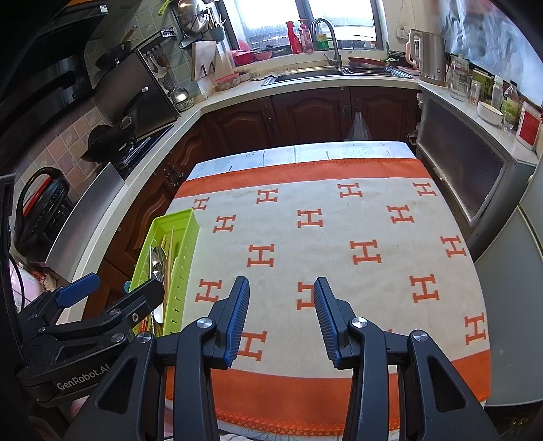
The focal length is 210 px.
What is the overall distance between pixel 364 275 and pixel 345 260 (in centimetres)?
3.9

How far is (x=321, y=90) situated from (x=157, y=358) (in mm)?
1012

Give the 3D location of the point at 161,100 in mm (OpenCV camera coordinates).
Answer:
(-555, -614, 705)

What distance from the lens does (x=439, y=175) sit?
2.227 ft

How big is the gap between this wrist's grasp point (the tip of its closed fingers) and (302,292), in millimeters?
181

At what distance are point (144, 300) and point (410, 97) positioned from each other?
1156 millimetres

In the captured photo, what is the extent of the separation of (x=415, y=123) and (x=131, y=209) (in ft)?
4.162

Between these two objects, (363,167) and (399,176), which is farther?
(363,167)

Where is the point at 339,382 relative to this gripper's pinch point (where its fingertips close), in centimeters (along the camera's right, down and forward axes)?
(7.4, 15.4, 7.8)

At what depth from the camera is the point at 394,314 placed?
245 mm

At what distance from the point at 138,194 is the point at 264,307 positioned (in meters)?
0.518

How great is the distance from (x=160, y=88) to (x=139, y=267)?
82.3cm

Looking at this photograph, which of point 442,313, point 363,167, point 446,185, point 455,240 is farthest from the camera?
point 446,185

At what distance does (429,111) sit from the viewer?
2.104ft

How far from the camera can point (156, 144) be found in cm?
64.6

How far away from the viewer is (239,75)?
40.81 inches

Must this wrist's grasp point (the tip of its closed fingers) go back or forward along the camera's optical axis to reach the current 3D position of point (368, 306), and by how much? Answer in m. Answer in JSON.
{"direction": "forward", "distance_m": 0.133}

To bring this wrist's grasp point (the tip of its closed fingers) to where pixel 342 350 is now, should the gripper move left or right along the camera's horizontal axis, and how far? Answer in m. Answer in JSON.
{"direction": "right", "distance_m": 0.023}

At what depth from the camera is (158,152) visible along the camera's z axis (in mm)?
584

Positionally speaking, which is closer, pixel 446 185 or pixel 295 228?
pixel 295 228

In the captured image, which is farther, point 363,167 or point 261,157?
point 261,157

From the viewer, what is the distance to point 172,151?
26.81 inches

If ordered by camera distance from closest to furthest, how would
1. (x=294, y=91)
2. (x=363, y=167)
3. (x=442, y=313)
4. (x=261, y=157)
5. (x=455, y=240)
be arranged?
(x=442, y=313) < (x=455, y=240) < (x=363, y=167) < (x=261, y=157) < (x=294, y=91)

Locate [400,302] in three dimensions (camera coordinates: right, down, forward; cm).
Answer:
(17.2, 10.0, 25.3)

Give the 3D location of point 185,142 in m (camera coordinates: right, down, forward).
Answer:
(-0.408, -0.389, 0.770)

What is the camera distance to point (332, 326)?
80mm

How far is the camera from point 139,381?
0.139 feet
